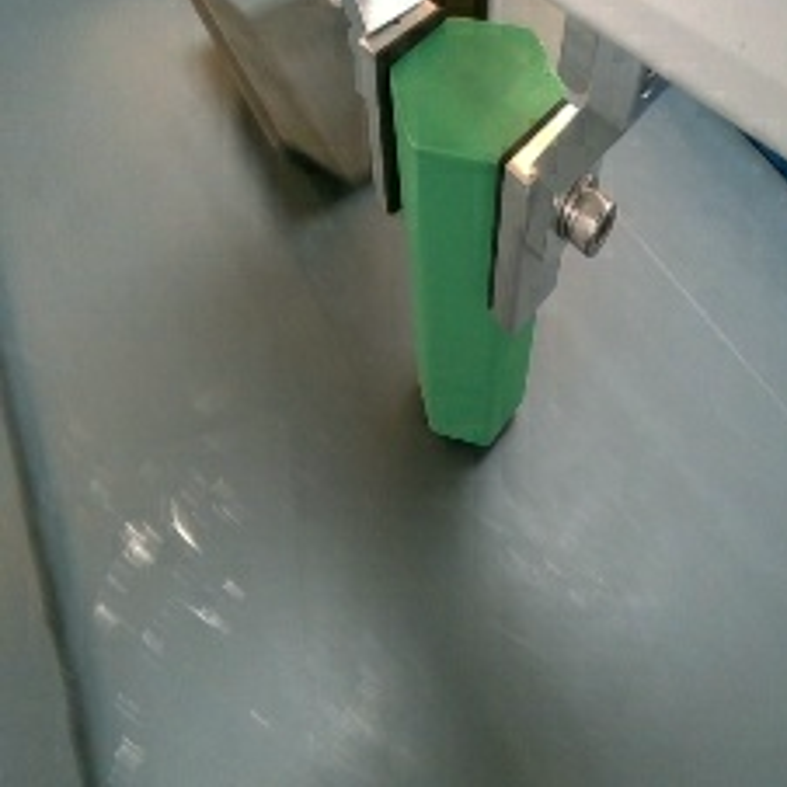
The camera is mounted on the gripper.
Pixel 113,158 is 0.000 meters above the table.
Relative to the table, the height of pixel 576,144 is 0.110 meters.
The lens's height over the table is 0.186 meters.
